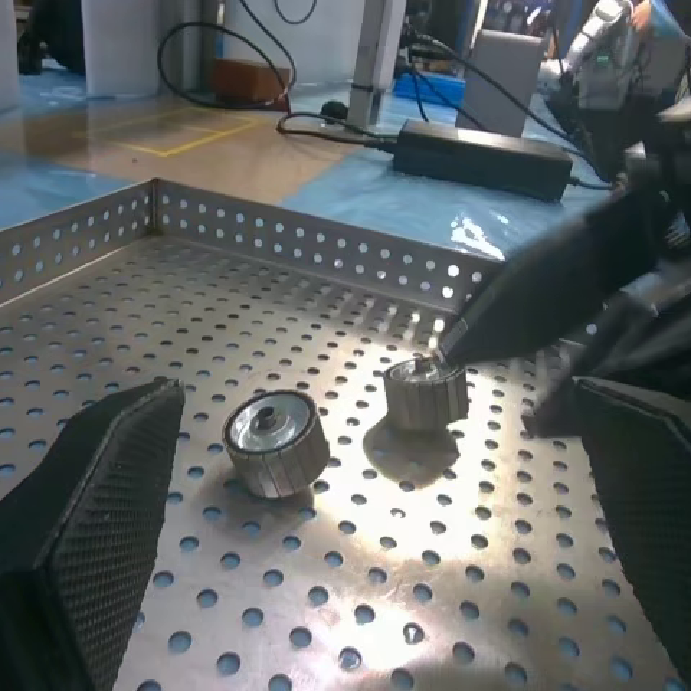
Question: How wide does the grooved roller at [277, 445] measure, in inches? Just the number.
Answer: 1.2

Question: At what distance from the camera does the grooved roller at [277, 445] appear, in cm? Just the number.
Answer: 18.8

